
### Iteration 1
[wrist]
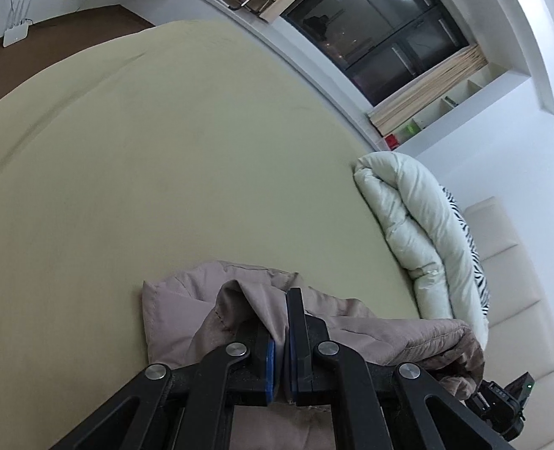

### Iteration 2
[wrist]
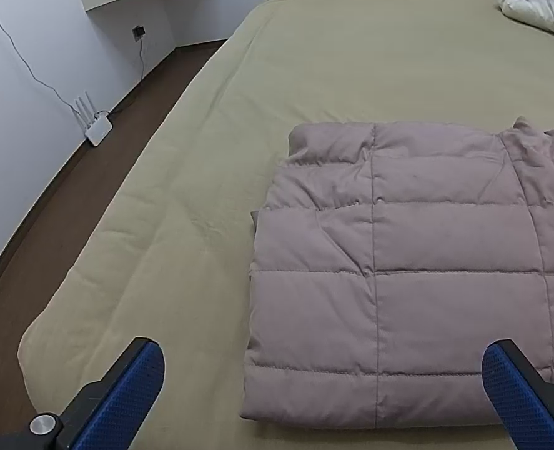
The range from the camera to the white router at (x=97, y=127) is 205 cm.
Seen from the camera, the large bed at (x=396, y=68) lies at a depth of 74 cm.
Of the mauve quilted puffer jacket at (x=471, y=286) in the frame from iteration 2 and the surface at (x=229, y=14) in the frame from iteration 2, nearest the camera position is the mauve quilted puffer jacket at (x=471, y=286) in the frame from iteration 2.
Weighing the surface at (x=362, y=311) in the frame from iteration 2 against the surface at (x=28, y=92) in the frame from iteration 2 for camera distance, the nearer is the surface at (x=362, y=311) in the frame from iteration 2.
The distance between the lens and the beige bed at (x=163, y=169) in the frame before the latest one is 36 cm.
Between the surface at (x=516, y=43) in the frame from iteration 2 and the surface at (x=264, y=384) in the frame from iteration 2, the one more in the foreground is the surface at (x=264, y=384) in the frame from iteration 2.
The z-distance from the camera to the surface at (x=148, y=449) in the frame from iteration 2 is 33 cm.
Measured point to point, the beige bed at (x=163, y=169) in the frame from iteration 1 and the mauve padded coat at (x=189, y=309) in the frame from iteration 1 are 21 cm apart.
